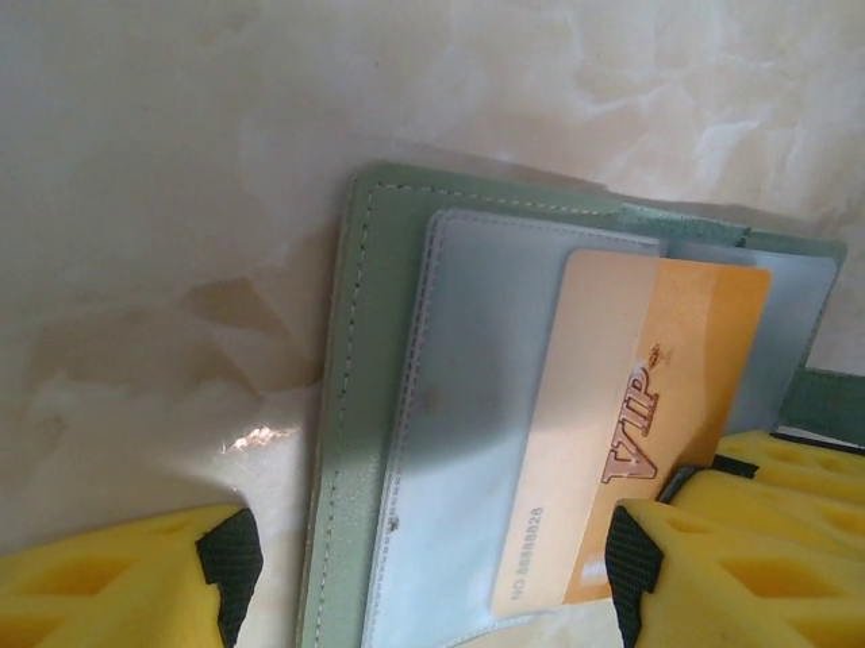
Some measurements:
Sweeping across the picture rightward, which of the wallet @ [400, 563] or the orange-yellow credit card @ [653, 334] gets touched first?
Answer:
the wallet
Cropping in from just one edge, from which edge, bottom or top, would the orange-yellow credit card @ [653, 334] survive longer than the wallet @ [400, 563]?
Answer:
bottom
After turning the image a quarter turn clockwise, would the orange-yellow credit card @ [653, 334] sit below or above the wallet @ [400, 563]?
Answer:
below
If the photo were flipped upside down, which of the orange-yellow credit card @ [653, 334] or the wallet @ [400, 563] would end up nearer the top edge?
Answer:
the wallet
